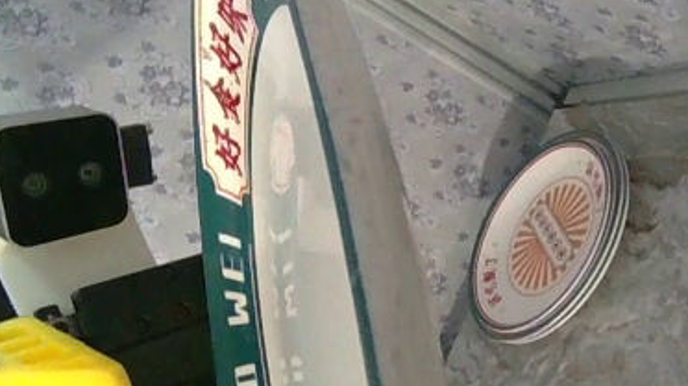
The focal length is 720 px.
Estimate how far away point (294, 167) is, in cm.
16.1
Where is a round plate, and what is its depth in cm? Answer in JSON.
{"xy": [546, 231], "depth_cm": 63.6}
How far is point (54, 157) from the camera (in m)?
0.24
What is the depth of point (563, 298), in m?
0.56
